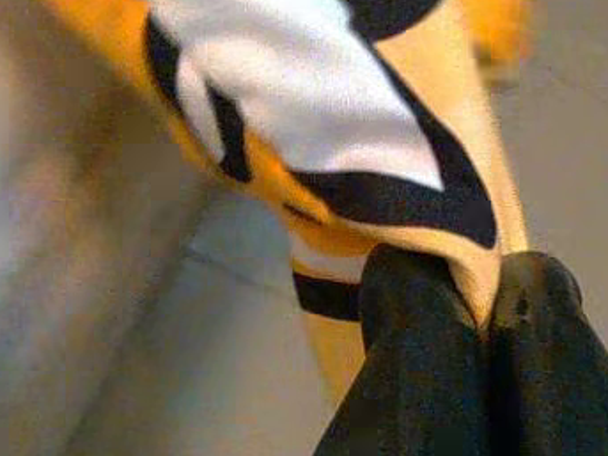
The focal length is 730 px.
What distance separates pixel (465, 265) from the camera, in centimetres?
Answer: 8.1cm.
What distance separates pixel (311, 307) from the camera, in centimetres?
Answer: 10.5cm.
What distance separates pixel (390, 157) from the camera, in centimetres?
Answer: 8.6cm.
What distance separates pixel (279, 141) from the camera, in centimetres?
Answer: 9.1cm.
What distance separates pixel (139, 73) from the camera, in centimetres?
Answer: 9.9cm.
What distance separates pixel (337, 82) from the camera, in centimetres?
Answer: 8.6cm.
